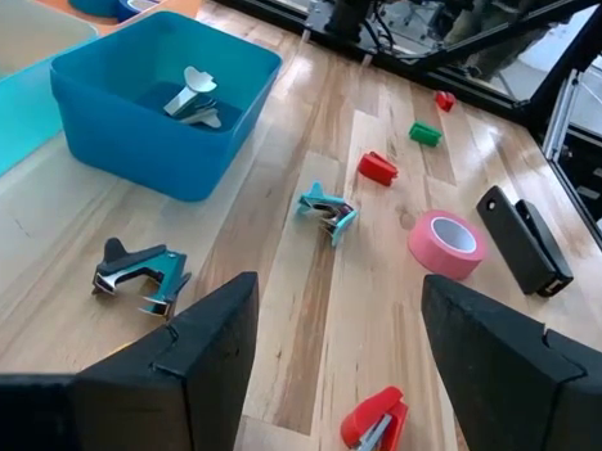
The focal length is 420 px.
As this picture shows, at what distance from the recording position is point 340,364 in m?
0.255

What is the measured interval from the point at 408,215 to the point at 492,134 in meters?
0.340

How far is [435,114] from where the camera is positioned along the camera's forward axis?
627mm

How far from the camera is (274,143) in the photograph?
1.374ft

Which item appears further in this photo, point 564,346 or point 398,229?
point 398,229

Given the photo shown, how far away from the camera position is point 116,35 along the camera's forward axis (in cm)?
32.8

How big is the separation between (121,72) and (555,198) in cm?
53.5

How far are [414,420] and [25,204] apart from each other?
27.5 centimetres

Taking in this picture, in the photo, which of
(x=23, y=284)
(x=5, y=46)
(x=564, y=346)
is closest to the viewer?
(x=564, y=346)

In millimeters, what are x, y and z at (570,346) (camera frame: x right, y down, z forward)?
(44, 20, 67)

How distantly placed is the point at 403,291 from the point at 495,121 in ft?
1.670

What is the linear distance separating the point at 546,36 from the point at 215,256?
740mm

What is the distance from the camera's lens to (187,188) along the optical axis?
303 mm

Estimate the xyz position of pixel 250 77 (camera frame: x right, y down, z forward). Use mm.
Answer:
(-52, -151, 424)

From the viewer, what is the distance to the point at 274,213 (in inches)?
13.30

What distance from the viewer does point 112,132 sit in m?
0.280

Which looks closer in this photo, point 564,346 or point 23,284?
point 564,346

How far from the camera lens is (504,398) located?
7.1 cm

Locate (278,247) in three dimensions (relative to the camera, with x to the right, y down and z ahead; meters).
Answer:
(-0.017, 0.016, 0.312)

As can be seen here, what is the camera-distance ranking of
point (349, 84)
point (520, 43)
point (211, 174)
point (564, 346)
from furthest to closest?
point (520, 43) > point (349, 84) > point (211, 174) > point (564, 346)

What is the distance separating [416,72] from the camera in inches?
27.63

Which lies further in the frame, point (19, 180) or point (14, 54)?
point (14, 54)

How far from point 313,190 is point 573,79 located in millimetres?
578
